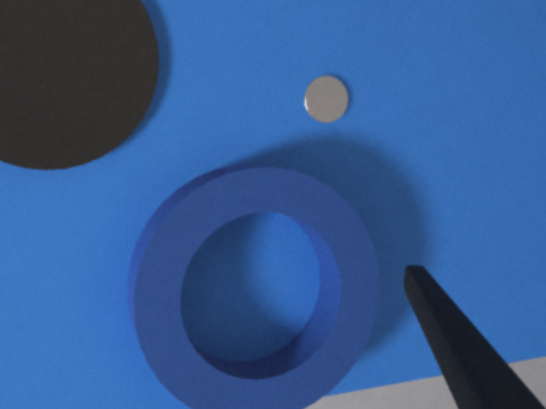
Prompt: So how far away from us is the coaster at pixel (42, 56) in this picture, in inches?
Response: 10.7 inches.

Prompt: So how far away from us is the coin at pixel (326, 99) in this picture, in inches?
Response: 12.6 inches.

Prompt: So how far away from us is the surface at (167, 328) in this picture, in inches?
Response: 11.1 inches.

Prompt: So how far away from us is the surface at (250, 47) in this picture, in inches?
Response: 12.0 inches.

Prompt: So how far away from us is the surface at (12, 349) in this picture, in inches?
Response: 11.2 inches.

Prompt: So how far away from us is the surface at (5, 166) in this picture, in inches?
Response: 10.8 inches.

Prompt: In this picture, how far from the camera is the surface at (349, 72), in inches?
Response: 12.7 inches.

